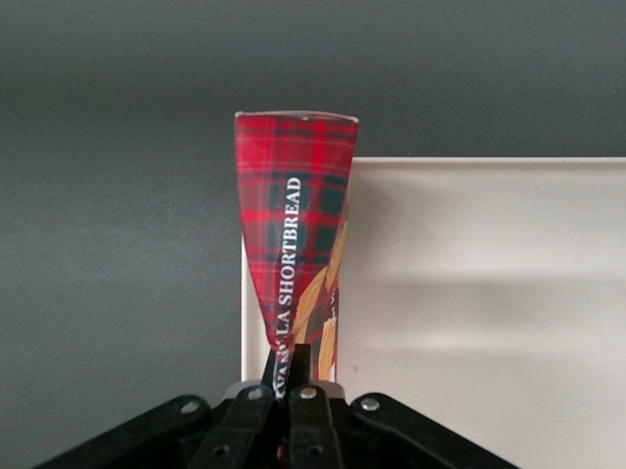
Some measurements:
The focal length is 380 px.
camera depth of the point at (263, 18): 242 mm
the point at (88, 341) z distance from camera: 241 mm
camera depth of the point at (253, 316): 235 mm
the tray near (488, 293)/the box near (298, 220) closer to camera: The box
